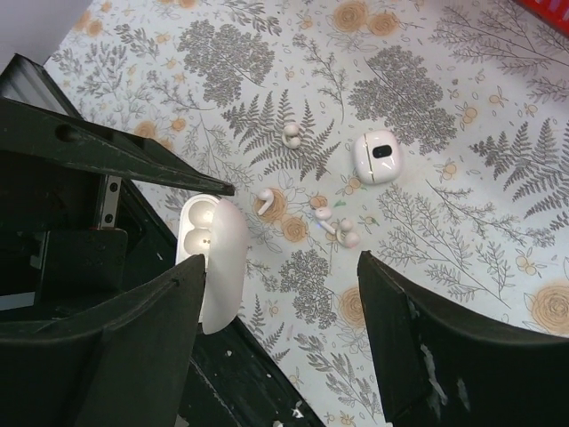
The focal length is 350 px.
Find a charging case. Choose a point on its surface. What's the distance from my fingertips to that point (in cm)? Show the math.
Where the fingertips would meet: at (281, 262), depth ≈ 14.9 cm
Charging case: at (212, 230), depth ≈ 17.2 cm
Forward = object depth - fingertip depth = 17.2 - 14.9 = 2.3 cm
Right of the fingertips ≈ -3.4 cm
Down from the fingertips ≈ -1.3 cm
Straight-line distance = sqrt(forward^2 + right^2 + down^2) = sqrt(2.3^2 + (-3.4)^2 + (-1.3)^2) = 4.3 cm
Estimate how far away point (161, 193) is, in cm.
45.3
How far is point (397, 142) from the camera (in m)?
0.363
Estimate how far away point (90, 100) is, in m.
0.522
